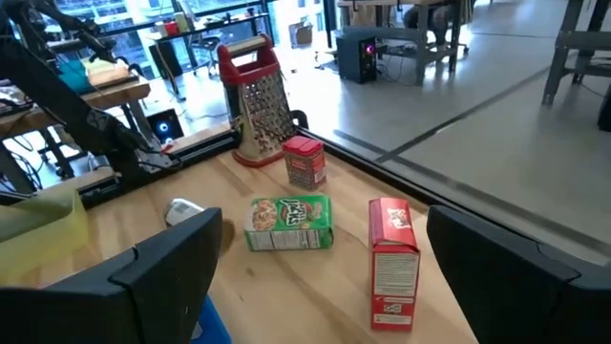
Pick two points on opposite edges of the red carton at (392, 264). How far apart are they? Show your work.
Actual size ≈ 4.1 cm
Edge pixels: (370, 264), (418, 264)
Size in the image = 418 − 370 = 48 px
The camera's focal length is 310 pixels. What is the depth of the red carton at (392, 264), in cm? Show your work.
Distance from the camera = focal length × actual size / size in the image = 310 × 4.1 / 48 = 26.5 cm
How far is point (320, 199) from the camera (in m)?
0.48
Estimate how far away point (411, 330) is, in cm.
32.9
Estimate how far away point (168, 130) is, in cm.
236.0
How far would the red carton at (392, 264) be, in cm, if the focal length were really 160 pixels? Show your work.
Distance from the camera = focal length × actual size / size in the image = 160 × 4.1 / 48 = 13.7 cm
